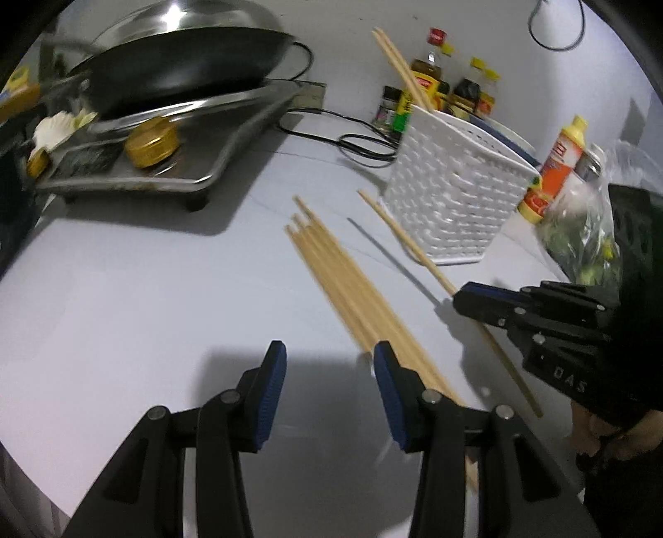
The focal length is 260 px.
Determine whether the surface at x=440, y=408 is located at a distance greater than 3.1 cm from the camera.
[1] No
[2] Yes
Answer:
[2] Yes
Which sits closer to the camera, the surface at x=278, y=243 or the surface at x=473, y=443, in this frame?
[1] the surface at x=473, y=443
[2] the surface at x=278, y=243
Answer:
[1] the surface at x=473, y=443
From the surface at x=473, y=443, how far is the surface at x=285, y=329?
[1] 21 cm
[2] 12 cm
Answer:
[2] 12 cm
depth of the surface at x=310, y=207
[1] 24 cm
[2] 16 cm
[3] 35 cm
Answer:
[1] 24 cm
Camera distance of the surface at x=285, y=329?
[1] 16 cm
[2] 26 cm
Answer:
[1] 16 cm
